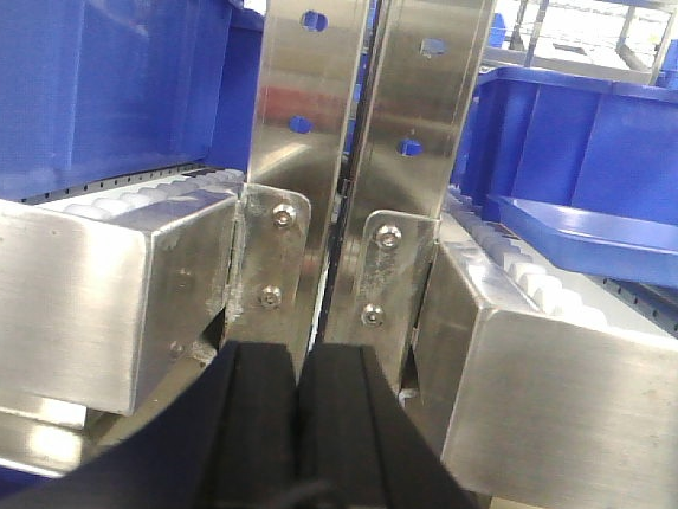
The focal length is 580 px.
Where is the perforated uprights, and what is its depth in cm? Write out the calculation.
Position in the image: (394, 142)
Edge pixels: (351, 175), (443, 196)
Size in pixels = sqrt((443 - 351)**2 + (196 - 175)**2) = 94 px
Actual size ~ 4.9 cm
Distance = focal length * actual size / size in pixels = 580 * 4.9 / 94 = 30.2 cm
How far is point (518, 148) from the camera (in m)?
0.64
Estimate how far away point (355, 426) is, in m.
0.08
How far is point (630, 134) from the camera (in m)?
0.63
